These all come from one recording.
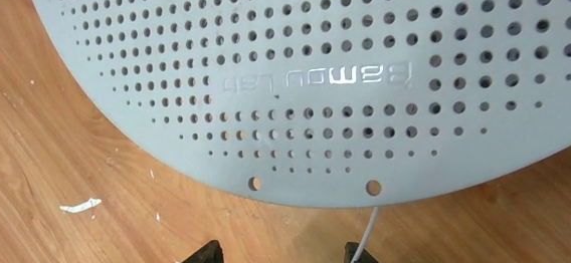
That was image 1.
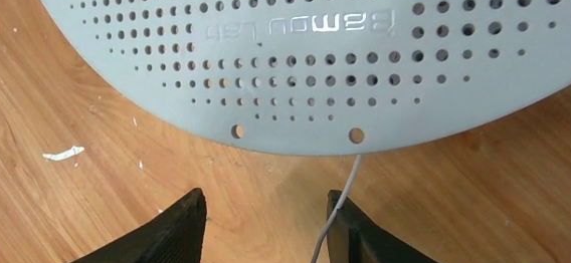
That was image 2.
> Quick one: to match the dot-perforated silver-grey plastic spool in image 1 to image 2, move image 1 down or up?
up
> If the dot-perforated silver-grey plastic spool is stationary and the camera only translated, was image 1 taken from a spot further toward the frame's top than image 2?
yes
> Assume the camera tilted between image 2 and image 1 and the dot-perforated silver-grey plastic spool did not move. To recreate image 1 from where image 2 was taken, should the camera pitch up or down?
up
